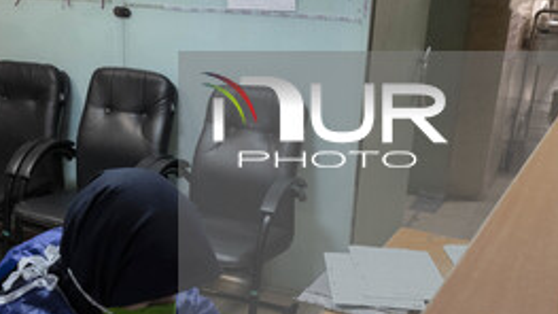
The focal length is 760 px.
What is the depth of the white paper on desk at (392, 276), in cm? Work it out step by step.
Edge pixels: (353, 261), (439, 269)
Actual size ≈ 23.9 cm
Size in the image = √((439 − 353)² + (269 − 261)²) = 86 px
Distance from the camera = focal length × actual size ÷ size in the image = 760 × 23.9 ÷ 86 = 211.2 cm
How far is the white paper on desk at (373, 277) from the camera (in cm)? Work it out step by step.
Edge pixels: (327, 281), (435, 287)
Actual size ≈ 28.4 cm
Size in the image = √((435 − 327)² + (287 − 281)²) = 108 px
Distance from the camera = focal length × actual size ÷ size in the image = 760 × 28.4 ÷ 108 = 199.9 cm
